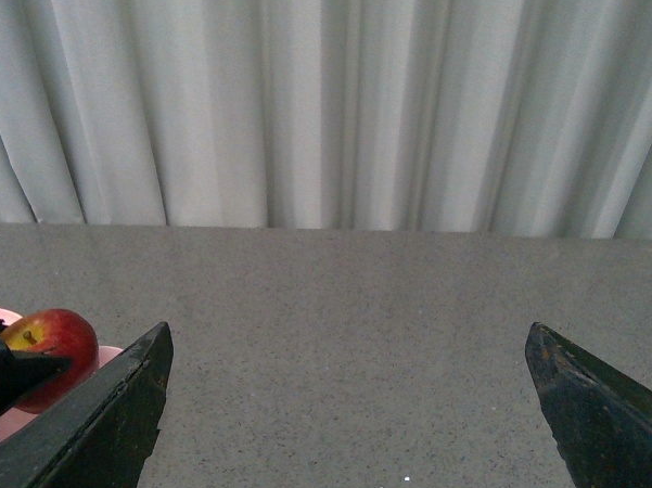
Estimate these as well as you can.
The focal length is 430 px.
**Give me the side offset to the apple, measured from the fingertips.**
21.1 centimetres to the left or so.

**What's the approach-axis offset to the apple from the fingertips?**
Looks like 18.3 centimetres.

